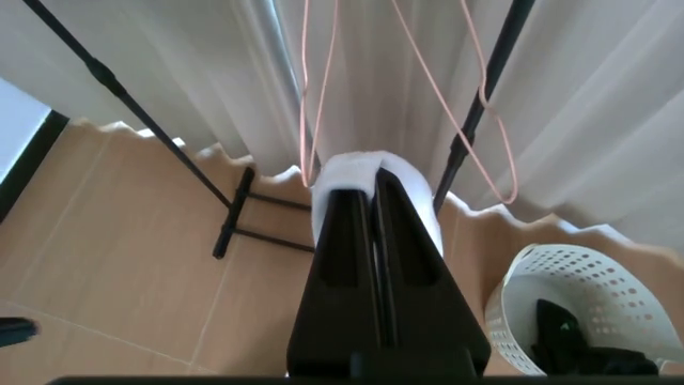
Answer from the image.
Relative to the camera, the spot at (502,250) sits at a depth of 131 cm.
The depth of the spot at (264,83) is 99 cm.
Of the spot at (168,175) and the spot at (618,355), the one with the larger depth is the spot at (168,175).
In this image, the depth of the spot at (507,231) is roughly 134 cm.
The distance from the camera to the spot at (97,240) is 147 cm.
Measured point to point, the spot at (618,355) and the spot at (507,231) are 55 cm apart.
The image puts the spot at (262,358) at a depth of 123 cm.
